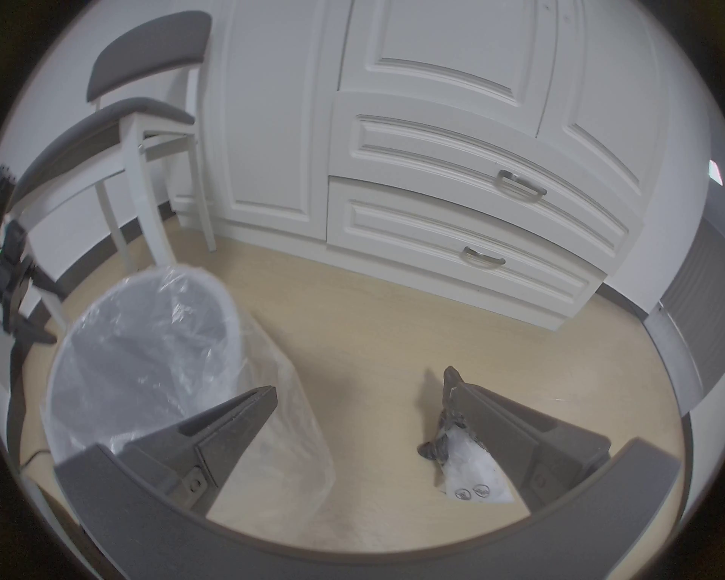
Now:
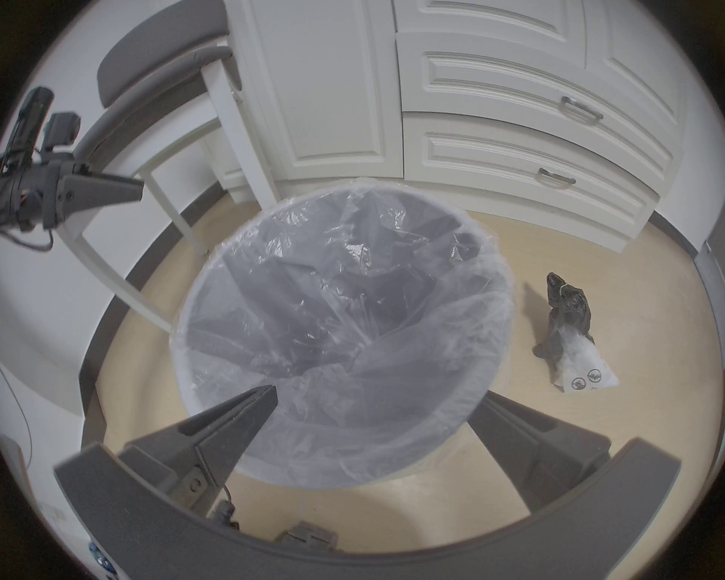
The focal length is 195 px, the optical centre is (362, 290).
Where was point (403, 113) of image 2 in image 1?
[330, 177]
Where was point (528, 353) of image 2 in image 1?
[413, 451]
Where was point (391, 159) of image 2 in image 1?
[315, 221]
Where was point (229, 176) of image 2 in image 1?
[179, 200]
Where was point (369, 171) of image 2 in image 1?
[295, 228]
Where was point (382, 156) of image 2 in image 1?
[308, 216]
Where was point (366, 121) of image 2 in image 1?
[296, 178]
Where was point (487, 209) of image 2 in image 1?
[408, 282]
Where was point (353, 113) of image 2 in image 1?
[286, 169]
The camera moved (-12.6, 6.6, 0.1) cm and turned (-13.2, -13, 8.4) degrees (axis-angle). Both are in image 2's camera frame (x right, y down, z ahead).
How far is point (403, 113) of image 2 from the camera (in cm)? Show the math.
Same point in image 1: (330, 177)
Lens distortion: too large to triangulate
Estimated depth ≈ 34.8 cm
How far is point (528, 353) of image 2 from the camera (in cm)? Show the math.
Same point in image 1: (413, 451)
Lens distortion: too large to triangulate
Estimated depth ≈ 27.5 cm
